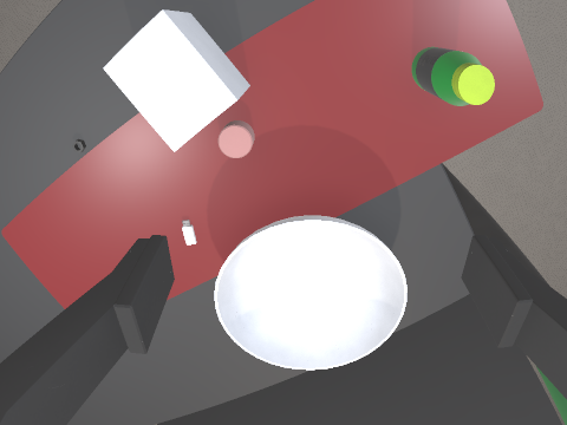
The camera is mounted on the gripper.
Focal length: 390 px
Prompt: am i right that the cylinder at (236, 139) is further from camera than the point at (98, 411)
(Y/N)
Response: N

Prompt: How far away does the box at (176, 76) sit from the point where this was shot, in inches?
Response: about 11 inches

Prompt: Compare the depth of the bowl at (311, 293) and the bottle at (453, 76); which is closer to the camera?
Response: the bottle

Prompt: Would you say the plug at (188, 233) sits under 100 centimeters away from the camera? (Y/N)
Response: Y

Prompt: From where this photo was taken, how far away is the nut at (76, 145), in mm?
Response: about 382 millimeters

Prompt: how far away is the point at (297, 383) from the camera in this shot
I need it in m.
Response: about 0.78 meters

